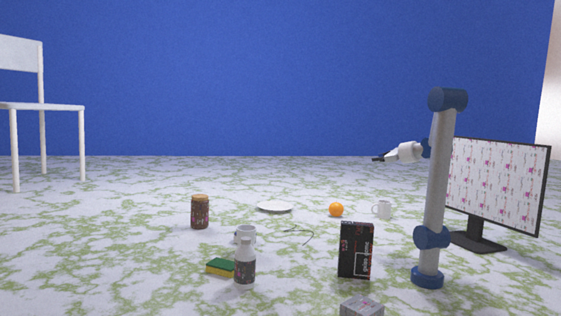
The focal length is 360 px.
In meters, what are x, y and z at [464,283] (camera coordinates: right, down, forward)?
(0.558, 0.381, 1.104)

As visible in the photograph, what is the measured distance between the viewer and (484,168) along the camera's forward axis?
4.597 ft

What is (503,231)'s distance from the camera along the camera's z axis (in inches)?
64.38

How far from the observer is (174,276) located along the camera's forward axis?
1.06 m

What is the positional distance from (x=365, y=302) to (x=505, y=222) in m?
0.74

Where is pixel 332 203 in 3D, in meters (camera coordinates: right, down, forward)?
(0.250, 0.217, 1.738)

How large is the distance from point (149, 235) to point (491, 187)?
130.5 centimetres

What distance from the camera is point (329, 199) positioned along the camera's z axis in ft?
6.79

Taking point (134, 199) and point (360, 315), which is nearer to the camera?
point (360, 315)

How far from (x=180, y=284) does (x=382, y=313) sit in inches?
21.49

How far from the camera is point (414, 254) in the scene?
1320 millimetres

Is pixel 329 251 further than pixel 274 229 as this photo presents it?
No

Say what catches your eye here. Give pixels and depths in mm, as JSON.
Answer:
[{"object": "jar", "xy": [199, 211], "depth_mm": 1453}, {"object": "sponge", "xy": [220, 267], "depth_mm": 1075}, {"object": "bottle", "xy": [245, 264], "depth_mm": 994}, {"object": "monitor", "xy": [496, 189], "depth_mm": 1355}]

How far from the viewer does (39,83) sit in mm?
2325

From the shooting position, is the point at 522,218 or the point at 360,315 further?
the point at 522,218

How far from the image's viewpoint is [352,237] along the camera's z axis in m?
1.08

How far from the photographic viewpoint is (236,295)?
3.185ft

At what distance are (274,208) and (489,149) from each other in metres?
0.98
